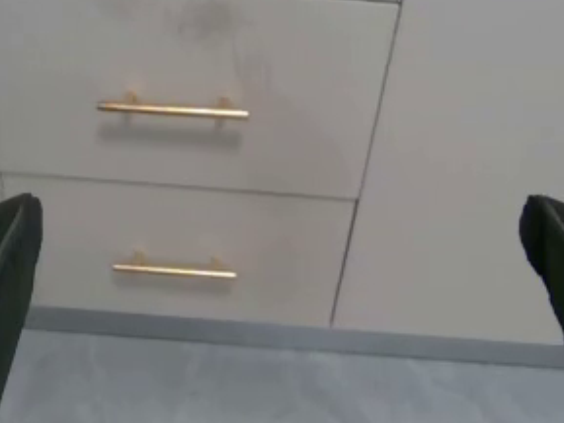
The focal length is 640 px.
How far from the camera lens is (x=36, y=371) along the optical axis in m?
0.818

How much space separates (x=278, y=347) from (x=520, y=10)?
20.38 inches

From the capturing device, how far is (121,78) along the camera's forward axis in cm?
63.0

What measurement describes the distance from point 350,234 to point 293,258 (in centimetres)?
7.8

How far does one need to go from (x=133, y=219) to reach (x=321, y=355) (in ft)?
1.061

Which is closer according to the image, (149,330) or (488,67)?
(488,67)

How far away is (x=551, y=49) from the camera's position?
0.621 meters

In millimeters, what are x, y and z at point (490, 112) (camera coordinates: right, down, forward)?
(211, -101, 664)

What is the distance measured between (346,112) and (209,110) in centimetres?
14.0

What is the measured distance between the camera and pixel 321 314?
87.3 centimetres

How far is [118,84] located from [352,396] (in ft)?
1.604

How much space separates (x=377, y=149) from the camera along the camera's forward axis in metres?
0.691

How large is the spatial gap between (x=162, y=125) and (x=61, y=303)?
34.7 cm

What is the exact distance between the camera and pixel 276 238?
0.766 meters

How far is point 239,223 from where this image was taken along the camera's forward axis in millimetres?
750

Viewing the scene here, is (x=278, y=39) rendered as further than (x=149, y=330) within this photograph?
No

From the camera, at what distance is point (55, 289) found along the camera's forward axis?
840 millimetres

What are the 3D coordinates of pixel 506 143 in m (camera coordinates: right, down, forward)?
(0.235, -0.071, 0.689)

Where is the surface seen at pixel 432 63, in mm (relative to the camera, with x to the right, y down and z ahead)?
(144, -143, 628)

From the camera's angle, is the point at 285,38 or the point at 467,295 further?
the point at 467,295

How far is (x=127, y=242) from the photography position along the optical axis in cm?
77.5
